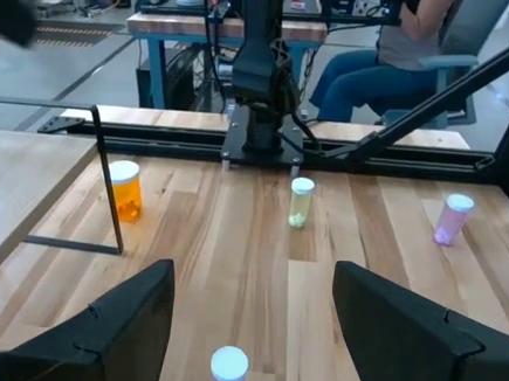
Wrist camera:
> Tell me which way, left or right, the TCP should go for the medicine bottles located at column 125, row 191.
left
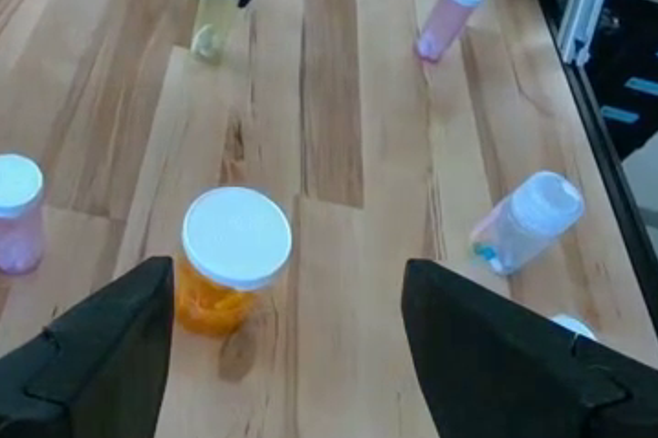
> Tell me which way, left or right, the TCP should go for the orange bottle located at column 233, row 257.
left
